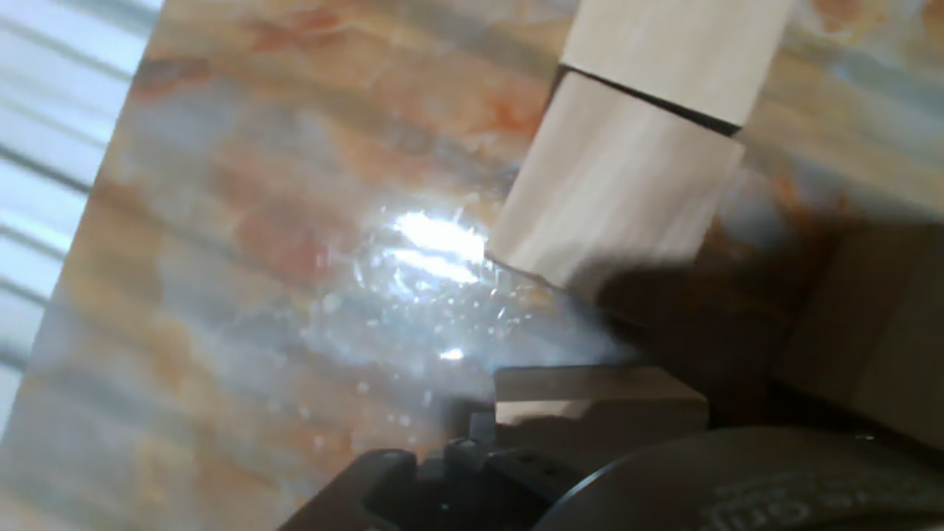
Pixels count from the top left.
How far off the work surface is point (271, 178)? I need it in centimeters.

0.0 centimetres

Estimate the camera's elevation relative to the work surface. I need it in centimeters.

25.7 centimetres

